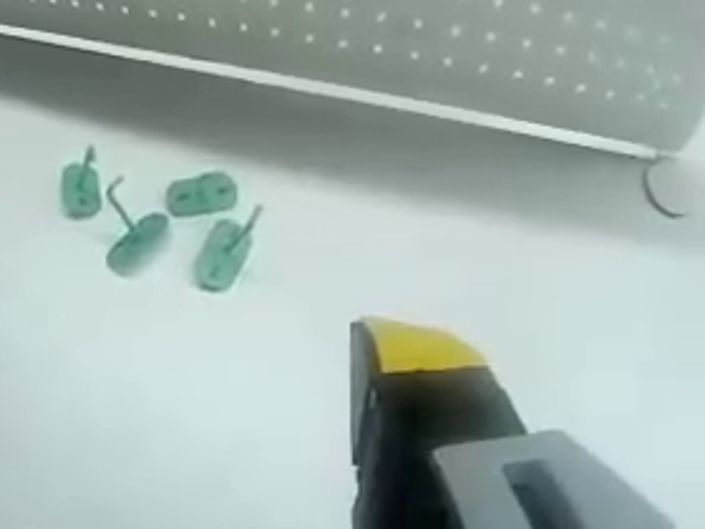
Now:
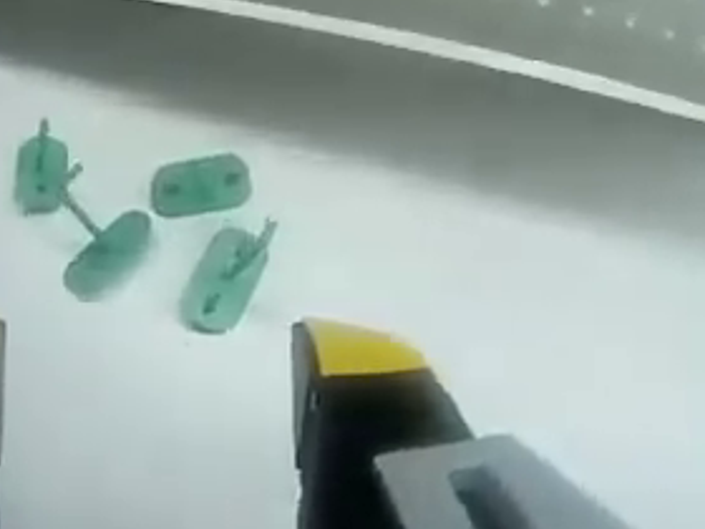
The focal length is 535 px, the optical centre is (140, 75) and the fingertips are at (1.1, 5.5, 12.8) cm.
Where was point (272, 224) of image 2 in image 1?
[254, 215]
